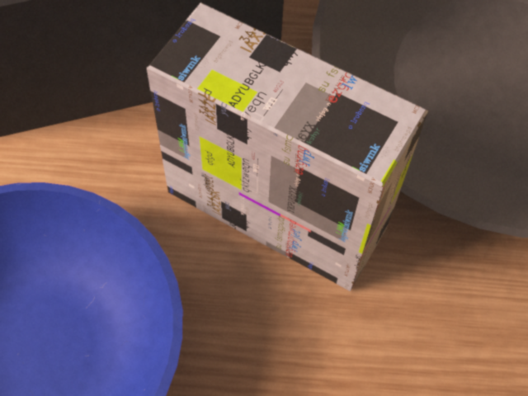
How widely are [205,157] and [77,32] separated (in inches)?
2.55

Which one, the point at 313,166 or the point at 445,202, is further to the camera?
the point at 445,202

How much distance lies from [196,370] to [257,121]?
0.308 ft

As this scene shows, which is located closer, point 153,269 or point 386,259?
point 153,269

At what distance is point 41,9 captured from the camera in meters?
0.263

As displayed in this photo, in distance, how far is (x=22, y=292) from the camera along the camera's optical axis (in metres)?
0.280

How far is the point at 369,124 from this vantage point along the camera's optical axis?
0.746 feet

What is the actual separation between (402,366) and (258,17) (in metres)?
0.136

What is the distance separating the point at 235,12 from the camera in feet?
0.958

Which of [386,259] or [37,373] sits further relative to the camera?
[386,259]

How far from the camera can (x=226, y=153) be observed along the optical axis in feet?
0.829

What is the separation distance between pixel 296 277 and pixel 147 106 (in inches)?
3.71

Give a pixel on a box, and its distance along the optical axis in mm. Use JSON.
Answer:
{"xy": [280, 143], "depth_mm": 229}

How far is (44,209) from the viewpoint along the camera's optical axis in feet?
0.905

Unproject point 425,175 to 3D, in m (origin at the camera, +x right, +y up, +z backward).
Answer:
(0.059, 0.008, -0.294)

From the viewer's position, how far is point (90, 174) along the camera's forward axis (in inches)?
12.10

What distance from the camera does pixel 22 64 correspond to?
283 mm

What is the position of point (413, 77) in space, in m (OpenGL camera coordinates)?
(0.061, 0.049, -0.328)
